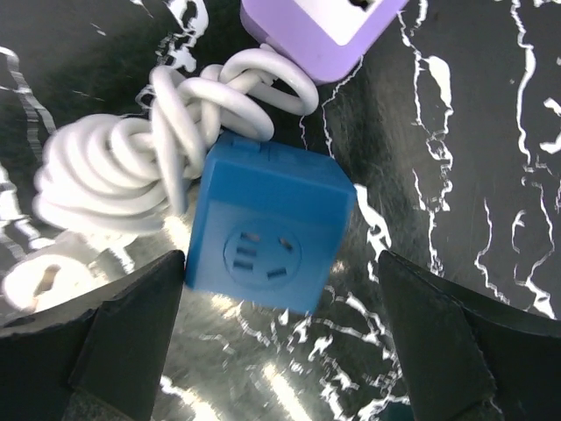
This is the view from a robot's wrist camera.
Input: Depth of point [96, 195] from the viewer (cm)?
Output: 13.5cm
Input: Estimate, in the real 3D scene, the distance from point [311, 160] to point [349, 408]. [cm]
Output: 20.6cm
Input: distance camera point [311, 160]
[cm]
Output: 15.0cm
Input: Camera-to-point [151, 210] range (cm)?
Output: 15.0cm
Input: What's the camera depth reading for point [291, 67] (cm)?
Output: 12.9cm
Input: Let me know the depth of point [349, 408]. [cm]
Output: 25.9cm
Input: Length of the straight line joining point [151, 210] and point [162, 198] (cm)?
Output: 0.9cm
